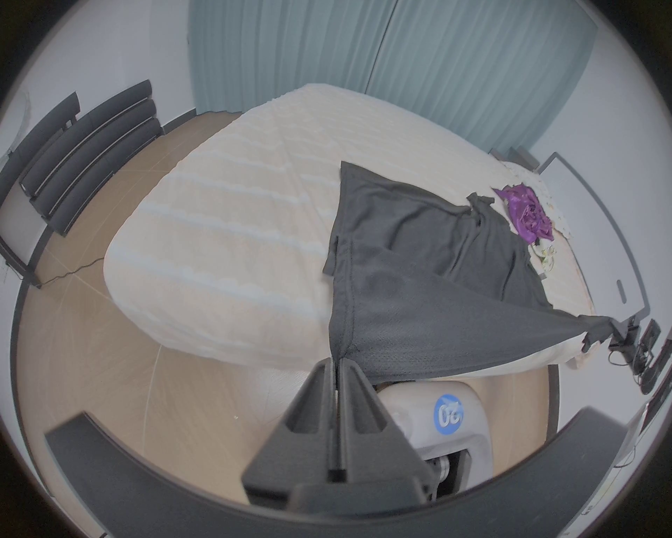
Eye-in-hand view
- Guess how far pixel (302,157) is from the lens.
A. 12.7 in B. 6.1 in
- A
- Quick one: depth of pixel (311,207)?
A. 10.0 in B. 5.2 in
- A
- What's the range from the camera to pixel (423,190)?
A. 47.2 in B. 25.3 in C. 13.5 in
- C
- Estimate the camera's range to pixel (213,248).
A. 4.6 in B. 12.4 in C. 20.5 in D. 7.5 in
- D
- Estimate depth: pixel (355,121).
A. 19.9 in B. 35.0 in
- A
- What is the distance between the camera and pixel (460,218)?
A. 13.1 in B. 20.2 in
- A
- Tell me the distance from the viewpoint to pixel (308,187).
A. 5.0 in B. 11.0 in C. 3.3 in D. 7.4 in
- B
